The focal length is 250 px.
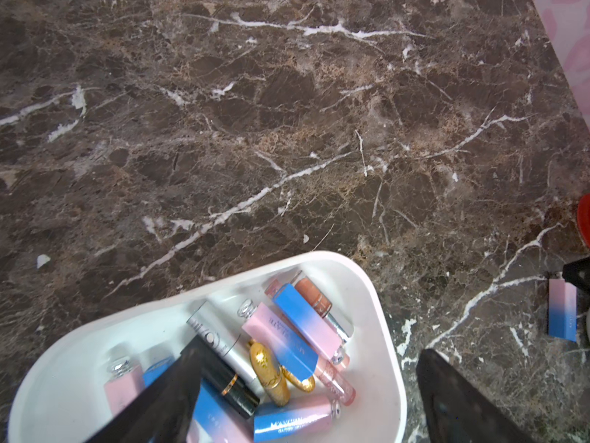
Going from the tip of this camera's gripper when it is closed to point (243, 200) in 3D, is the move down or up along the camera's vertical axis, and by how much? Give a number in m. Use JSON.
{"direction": "up", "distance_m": 0.071}

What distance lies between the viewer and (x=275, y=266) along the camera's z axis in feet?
0.628

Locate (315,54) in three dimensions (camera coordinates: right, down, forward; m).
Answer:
(0.026, -0.193, 0.304)

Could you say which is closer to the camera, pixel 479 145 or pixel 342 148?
pixel 342 148

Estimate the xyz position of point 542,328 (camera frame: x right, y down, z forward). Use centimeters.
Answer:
(32.3, 13.0, 30.3)

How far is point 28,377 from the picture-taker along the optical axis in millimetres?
155

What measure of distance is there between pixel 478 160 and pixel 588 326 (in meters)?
0.254

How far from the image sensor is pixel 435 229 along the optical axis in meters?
0.297

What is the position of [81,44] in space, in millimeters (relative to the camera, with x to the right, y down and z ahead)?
(-210, -164, 256)

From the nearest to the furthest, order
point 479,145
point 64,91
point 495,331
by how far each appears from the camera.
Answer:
point 64,91 → point 495,331 → point 479,145

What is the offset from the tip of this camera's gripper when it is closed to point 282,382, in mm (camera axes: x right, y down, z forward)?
(-16, 79, 118)

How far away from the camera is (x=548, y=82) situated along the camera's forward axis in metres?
0.377

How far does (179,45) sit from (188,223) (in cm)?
18.2

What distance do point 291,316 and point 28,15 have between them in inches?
14.36

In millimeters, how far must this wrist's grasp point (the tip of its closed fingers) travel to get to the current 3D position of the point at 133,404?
56

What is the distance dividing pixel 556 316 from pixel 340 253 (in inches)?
11.87

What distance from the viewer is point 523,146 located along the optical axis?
1.135 ft

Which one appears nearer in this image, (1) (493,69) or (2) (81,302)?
(2) (81,302)

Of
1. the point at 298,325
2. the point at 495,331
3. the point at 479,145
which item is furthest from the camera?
the point at 479,145

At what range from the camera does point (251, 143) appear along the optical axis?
271mm

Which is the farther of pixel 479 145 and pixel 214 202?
pixel 479 145

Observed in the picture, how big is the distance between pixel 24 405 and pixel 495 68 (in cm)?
60.0

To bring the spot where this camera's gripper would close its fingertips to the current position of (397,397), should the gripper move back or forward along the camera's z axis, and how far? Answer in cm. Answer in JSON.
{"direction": "forward", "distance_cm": 9.9}

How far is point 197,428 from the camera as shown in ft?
0.723

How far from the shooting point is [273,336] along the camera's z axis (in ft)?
0.684

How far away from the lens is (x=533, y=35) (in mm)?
388

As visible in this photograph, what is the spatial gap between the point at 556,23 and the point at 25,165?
799 mm
